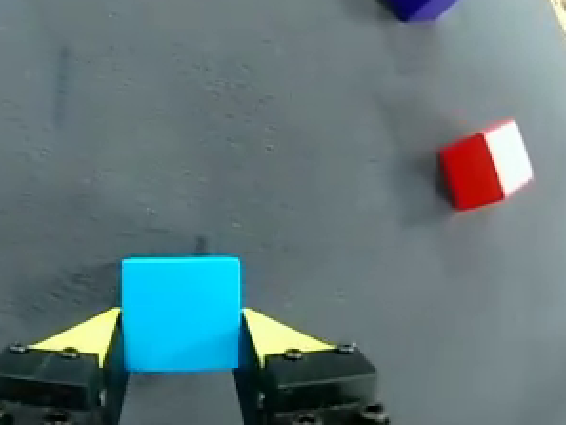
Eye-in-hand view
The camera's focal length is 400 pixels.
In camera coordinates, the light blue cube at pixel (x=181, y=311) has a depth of 4 inches.
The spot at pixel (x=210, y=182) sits 5 inches from the camera.
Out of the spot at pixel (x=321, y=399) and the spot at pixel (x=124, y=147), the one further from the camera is the spot at pixel (x=124, y=147).
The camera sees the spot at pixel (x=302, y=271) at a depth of 6 inches.
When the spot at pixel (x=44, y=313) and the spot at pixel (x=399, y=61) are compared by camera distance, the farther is the spot at pixel (x=399, y=61).
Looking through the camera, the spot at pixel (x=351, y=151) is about 6 inches away.
